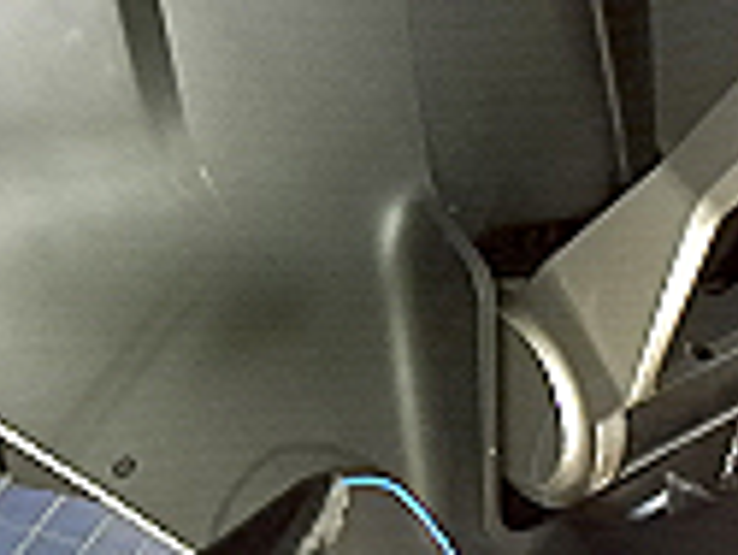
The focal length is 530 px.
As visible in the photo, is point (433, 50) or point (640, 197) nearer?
point (640, 197)

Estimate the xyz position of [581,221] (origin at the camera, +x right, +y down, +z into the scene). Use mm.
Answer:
(155, -41, 376)

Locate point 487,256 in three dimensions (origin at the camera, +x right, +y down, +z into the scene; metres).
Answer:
(0.078, -0.013, 0.344)

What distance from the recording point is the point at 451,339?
27.4 centimetres

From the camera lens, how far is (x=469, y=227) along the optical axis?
0.338 m

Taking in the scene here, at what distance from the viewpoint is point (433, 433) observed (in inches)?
11.65

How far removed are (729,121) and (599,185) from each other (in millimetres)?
203

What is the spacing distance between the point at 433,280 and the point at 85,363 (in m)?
0.162

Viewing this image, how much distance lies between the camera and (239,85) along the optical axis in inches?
9.65

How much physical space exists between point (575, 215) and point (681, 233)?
18.4 cm

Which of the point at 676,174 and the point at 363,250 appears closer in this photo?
the point at 676,174

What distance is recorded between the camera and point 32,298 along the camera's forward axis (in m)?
0.221

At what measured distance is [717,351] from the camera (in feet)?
0.642

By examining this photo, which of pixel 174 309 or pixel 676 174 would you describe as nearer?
pixel 676 174

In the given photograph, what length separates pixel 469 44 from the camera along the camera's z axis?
33.2 cm

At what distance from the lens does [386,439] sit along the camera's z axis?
0.957 ft

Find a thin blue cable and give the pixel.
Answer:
[416,510]

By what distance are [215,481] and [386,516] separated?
100 mm
